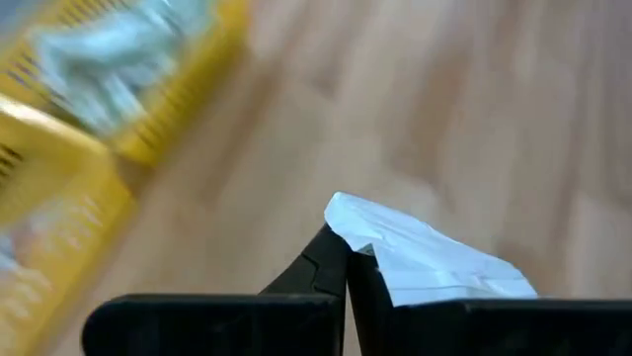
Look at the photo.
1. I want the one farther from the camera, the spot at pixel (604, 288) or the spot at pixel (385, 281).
The spot at pixel (604, 288) is the farther one.
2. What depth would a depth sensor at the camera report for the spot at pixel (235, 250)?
The depth is 0.196 metres.
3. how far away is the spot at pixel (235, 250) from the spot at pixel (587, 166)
Estimated: 0.238 metres.
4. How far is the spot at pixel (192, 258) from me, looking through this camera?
0.194 metres from the camera.
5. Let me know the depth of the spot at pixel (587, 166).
0.213 metres from the camera.
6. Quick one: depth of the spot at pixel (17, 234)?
The depth is 0.197 metres.
